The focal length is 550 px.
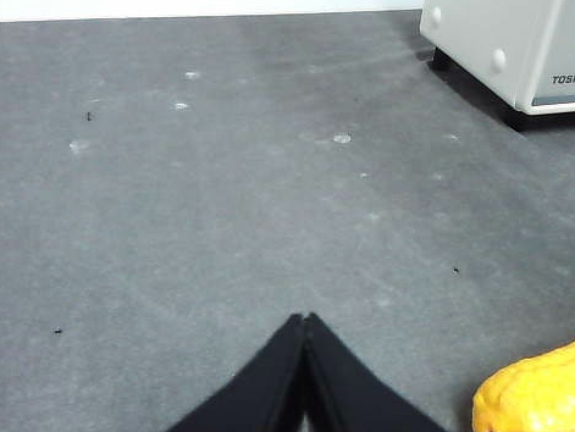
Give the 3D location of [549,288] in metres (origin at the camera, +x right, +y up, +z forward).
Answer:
(0.150, -0.041, 0.313)

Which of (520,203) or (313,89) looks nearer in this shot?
(520,203)

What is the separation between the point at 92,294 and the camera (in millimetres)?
301

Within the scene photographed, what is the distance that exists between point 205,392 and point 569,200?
0.935 feet

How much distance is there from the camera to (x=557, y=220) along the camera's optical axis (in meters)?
0.367

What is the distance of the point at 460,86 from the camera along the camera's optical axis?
54.9cm

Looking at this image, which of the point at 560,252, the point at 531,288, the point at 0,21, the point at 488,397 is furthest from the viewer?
the point at 0,21

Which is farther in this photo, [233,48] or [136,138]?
[233,48]

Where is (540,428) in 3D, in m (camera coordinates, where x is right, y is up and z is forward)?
(0.089, -0.076, 0.194)

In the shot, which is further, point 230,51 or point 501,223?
point 230,51

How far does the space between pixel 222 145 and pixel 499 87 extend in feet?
0.770

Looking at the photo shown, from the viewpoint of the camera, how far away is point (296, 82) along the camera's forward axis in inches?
21.58

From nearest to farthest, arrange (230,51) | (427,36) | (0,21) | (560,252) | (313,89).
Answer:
(560,252) → (313,89) → (427,36) → (230,51) → (0,21)

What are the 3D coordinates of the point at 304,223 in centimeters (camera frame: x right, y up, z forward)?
(1.1, -0.5, 35.7)

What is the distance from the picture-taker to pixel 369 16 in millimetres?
737

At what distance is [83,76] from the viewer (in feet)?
1.779

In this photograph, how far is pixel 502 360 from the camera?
269 millimetres

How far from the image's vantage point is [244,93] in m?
0.522

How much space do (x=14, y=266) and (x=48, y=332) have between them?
59 mm

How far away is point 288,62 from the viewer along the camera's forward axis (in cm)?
58.8

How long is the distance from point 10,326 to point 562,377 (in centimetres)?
25.4

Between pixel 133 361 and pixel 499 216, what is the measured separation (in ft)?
0.815

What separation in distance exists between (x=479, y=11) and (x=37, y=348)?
427 mm
